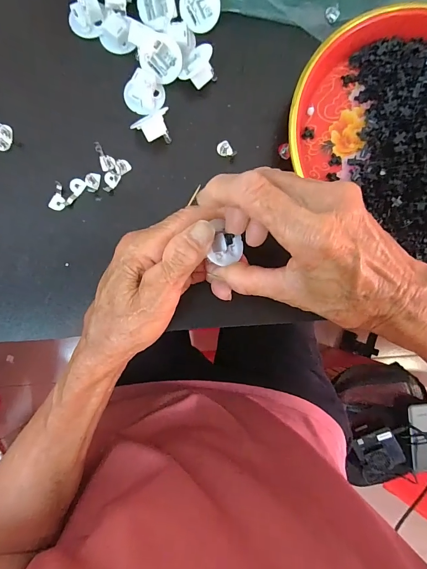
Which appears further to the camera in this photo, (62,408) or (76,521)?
(76,521)

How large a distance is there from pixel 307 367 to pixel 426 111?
0.334 metres

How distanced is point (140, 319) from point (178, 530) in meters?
0.146

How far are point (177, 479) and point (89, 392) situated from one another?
10.4 centimetres

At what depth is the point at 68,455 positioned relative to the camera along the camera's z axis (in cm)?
25.2

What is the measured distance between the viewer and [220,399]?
1.265 feet

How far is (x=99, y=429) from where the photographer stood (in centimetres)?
33.5

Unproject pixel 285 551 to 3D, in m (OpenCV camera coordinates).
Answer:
(0.045, 0.169, 0.208)

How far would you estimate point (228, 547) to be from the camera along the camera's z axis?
20.8cm

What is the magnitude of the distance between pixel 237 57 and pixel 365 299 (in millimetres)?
233

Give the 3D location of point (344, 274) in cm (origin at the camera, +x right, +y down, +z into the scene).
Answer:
(6.9, -0.5, 17.2)

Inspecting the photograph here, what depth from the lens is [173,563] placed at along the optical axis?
0.195 m

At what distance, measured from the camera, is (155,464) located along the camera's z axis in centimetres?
27.8

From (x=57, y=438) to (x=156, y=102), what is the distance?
27.3cm

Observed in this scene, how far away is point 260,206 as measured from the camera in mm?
168

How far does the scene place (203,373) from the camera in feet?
1.735

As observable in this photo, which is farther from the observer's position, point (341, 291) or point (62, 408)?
point (62, 408)

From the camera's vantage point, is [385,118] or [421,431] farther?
[421,431]

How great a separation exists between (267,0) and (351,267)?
0.821ft

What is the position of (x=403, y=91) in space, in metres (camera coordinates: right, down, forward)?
(0.156, -0.158, 0.269)

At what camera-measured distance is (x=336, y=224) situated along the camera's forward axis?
0.161 m

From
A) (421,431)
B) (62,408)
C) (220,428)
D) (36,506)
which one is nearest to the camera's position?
(62,408)

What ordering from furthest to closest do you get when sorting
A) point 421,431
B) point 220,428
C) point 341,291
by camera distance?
point 421,431 → point 220,428 → point 341,291
